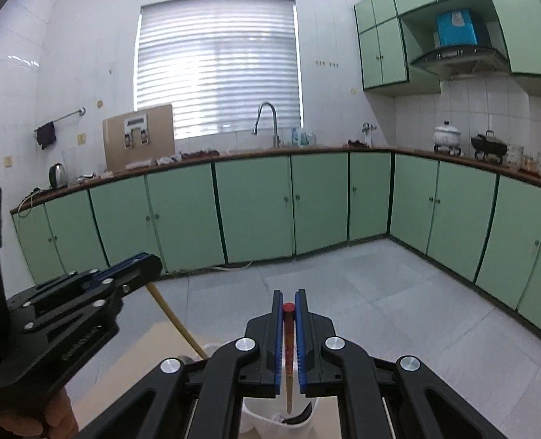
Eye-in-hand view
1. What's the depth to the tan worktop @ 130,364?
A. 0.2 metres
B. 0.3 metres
B
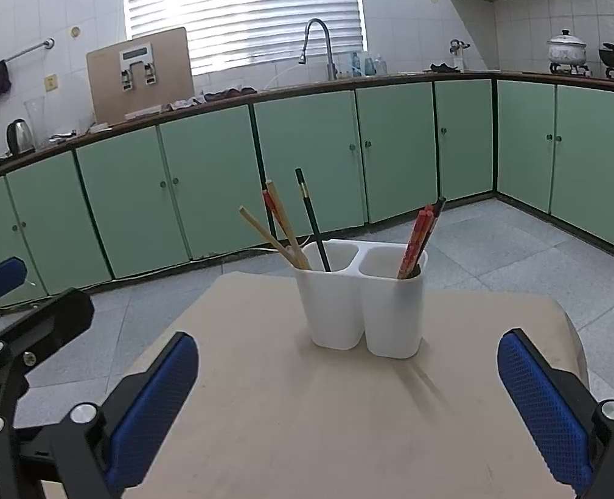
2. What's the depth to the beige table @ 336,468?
0.3 metres.
